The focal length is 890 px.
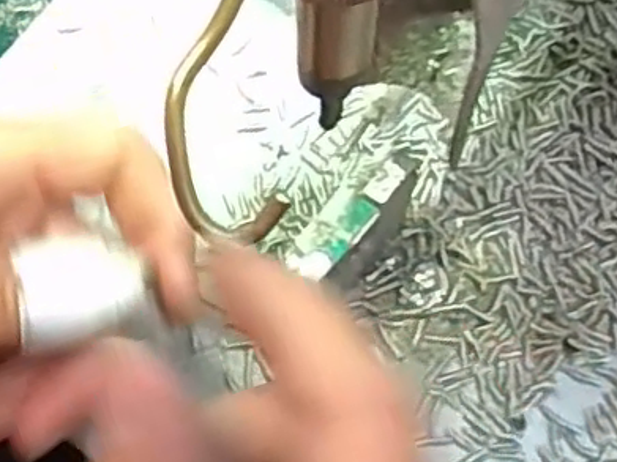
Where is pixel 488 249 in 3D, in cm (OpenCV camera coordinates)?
(4.7, 0.5, 23.7)

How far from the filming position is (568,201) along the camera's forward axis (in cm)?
24.1

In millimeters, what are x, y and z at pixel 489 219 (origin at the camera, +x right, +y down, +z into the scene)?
(47, -3, 239)

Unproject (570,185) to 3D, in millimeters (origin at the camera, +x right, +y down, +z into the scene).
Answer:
(69, -12, 243)

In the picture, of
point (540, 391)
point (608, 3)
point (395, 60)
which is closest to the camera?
point (395, 60)

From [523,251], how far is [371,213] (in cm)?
5.8

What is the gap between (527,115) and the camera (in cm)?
25.2

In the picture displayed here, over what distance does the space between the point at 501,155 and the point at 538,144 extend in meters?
0.011

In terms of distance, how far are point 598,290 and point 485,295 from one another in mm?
29

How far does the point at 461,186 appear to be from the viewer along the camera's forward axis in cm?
24.3

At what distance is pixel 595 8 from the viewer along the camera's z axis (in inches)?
10.36

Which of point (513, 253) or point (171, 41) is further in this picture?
point (171, 41)

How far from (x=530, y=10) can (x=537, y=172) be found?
0.051m

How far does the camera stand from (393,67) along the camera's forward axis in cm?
17.7

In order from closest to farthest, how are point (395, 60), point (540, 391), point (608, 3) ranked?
point (395, 60), point (540, 391), point (608, 3)

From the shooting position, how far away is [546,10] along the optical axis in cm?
26.3

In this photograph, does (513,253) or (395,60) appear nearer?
(395,60)

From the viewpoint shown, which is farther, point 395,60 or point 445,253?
point 445,253

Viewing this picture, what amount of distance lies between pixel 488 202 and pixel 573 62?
0.162 feet

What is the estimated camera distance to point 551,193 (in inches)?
9.54

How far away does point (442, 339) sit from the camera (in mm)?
228

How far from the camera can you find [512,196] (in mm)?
242

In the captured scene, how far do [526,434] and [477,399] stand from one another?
1.4 cm
